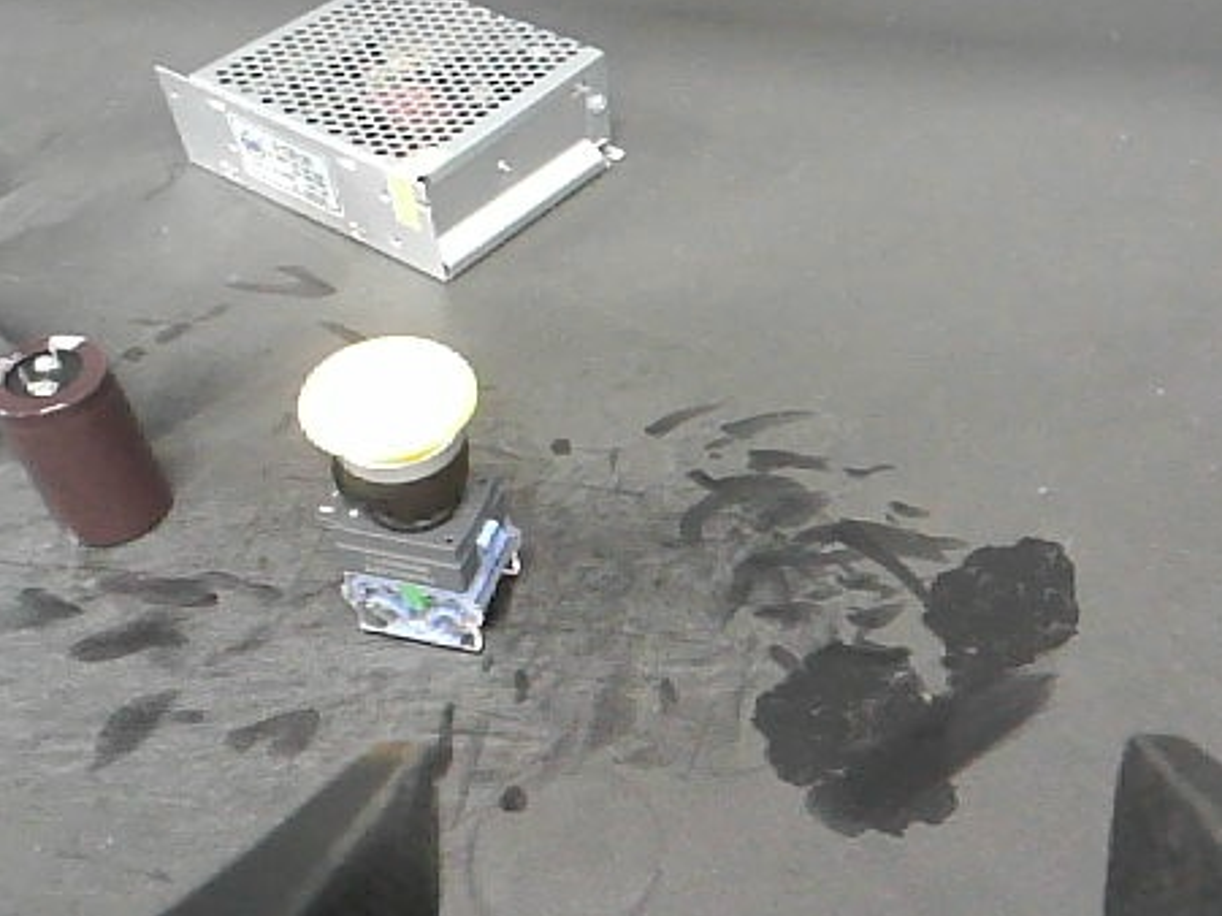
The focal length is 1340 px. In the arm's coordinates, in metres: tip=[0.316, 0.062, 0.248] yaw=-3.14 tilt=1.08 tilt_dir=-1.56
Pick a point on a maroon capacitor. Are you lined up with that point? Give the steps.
Maroon capacitor: at (58, 399)
Spot straight below the gripper: below the image
Offset right in the image ≈ -0.175 m
Offset up in the image ≈ 0.181 m
Image right, in the arm's axes = (cos(yaw), sin(yaw)) = (cos(-3.14), sin(-3.14)) = (-1.000, -0.002)
Image up, in the arm's axes = (-sin(yaw), cos(yaw)) = (0.002, -1.000)
Move = offset right · image right + offset up · image up = -0.175 · (-1.000, -0.002) + 0.181 · (0.002, -1.000) = (0.175, -0.181) m
New position = tip + move = (0.316, 0.062) + (0.175, -0.181) = (0.491, -0.119) m
Length of the move = √(0.175² + (-0.181)²) = 0.252 m
Lined up (within 0.02 m)? 0.252 ≥ 0.02, so no
